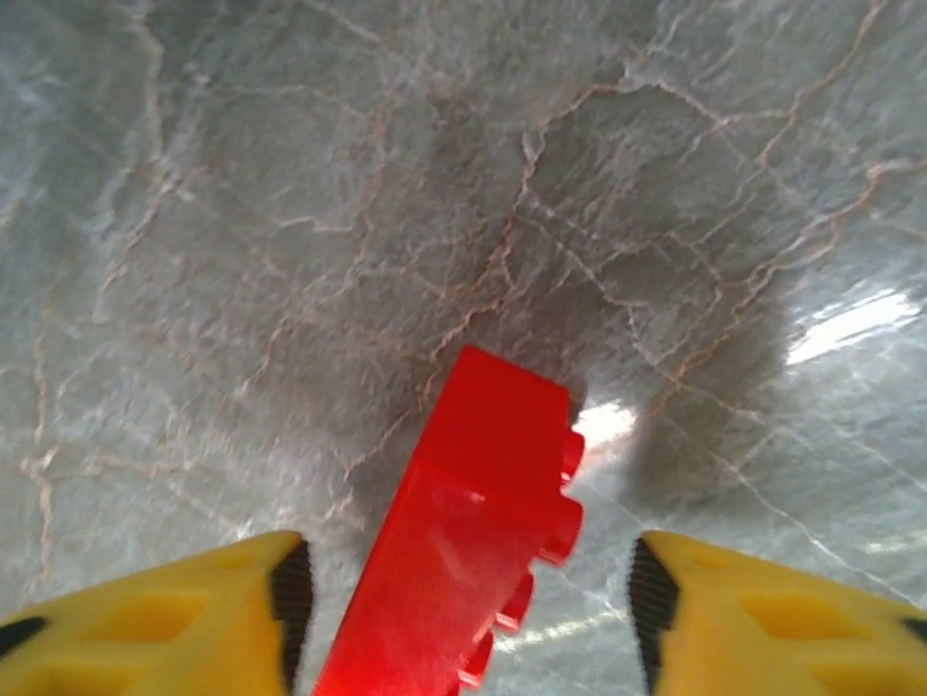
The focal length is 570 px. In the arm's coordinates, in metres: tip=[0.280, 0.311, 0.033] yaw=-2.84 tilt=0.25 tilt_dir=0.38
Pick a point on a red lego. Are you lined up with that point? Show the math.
Red lego: at (481, 506)
Spot straight below the gripper: (471, 556)
Gap right in the picture: about 0.005 m
Gap up in the picture: about 0.026 m
Picture right, in the arm's axes = (cos(yaw), sin(yaw)) = (cos(-2.84), sin(-2.84)) = (-0.955, -0.297)
Picture up, in the arm's axes = (-sin(yaw), cos(yaw)) = (0.297, -0.955)
Move = gap right * picture right + gap up * picture up = 0.005 * (-0.955, -0.297) + 0.026 * (0.297, -0.955) = (0.003, -0.026) m
Goal = tip + move = (0.280, 0.311) + (0.003, -0.026) = (0.283, 0.285) m
Distance to move = sqrt(0.003^2 + (-0.026)^2) = 0.026 m
Lined up (within 0.02 m)? 0.026 >= 0.02, so no
